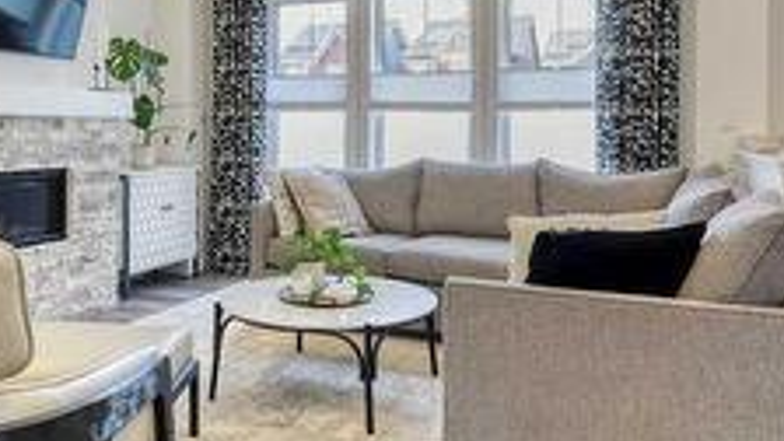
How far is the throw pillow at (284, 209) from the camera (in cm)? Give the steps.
Endpoints: (280, 171), (290, 238)
Physical span ≈ 39.0 cm
Apparent span = √((290 - 280)² + (238 - 171)²) = 68 px
Focal length ≈ 780 px
Depth = focal length × physical span / apparent span = 780 × 39.0 / 68 = 447.4 cm
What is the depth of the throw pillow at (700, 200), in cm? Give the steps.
Endpoints: (668, 222), (726, 178)
Physical span ≈ 24.5 cm
Apparent span = √((726 - 668)² + (222 - 178)²) = 73 px
Depth = focal length × physical span / apparent span = 780 × 24.5 / 73 = 261.8 cm
